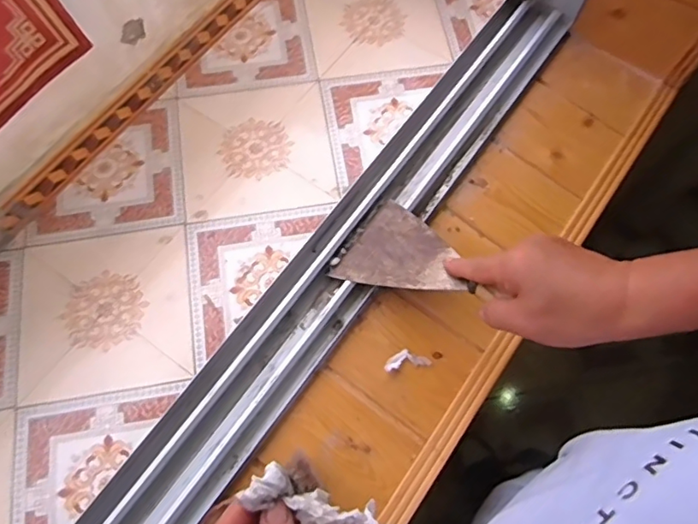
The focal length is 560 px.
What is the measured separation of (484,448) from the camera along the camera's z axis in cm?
125.0

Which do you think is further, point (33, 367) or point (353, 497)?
point (33, 367)

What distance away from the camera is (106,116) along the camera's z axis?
4.930ft

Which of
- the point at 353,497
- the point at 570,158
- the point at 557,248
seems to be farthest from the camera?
the point at 570,158

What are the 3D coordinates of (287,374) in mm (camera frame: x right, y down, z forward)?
(-50, 92, 453)

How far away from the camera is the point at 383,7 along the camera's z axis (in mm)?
1772

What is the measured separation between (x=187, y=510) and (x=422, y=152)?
379 millimetres

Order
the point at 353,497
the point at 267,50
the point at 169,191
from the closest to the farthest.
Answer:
the point at 353,497
the point at 169,191
the point at 267,50

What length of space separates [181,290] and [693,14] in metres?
1.207

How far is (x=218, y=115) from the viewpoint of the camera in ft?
5.294

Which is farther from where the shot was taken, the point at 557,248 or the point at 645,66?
the point at 645,66

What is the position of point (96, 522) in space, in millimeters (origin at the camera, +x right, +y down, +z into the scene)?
(-193, 199, 426)

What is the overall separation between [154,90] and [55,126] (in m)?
0.289

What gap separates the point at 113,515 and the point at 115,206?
3.941 ft

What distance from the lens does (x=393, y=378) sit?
0.462m

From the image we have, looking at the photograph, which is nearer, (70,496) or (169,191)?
(70,496)

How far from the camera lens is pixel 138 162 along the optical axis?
1.550 metres

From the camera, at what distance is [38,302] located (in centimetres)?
139.9

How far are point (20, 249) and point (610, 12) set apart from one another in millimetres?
1436

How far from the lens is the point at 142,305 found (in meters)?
1.397

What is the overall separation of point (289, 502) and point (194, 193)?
1314 mm

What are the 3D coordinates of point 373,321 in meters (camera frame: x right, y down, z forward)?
(0.021, 0.051, 0.478)

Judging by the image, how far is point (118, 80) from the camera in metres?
1.486
